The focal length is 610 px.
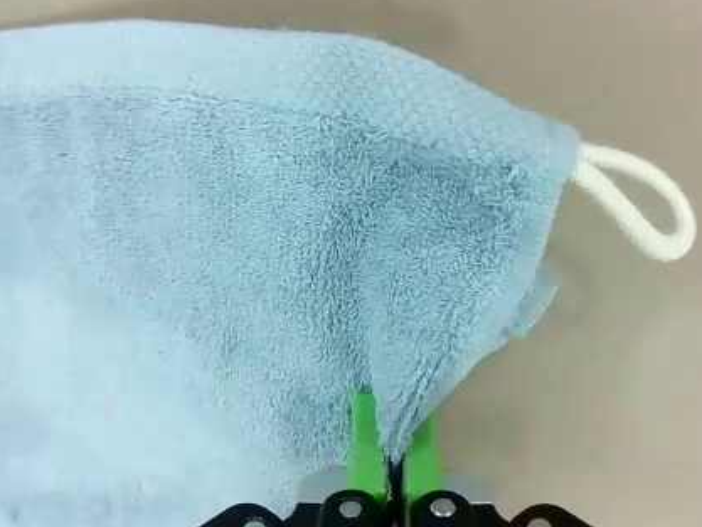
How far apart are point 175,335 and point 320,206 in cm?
5.9

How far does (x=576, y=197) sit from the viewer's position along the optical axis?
176mm

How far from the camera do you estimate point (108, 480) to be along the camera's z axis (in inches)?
7.49

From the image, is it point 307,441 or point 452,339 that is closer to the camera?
point 452,339

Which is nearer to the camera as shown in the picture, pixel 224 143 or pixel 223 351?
pixel 224 143

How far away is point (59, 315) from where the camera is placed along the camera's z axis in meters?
0.171

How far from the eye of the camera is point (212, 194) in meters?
0.153

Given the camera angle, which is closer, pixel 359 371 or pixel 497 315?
pixel 497 315

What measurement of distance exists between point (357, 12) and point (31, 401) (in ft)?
0.521

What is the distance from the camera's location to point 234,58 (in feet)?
0.449

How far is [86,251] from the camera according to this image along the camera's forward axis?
6.39 inches

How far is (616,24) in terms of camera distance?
0.156 m

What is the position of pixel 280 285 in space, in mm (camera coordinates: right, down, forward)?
(-18, 6, 159)

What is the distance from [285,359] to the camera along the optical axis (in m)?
0.166

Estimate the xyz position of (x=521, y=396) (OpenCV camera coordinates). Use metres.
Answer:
(0.059, 0.047, 0.204)

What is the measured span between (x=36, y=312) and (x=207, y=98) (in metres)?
0.088

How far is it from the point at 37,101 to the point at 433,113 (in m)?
0.104

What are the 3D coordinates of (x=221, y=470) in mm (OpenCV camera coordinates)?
(-42, 65, 183)

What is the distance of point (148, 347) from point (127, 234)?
0.035 metres

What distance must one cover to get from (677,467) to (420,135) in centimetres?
19.6

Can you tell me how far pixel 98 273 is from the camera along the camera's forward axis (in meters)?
0.165
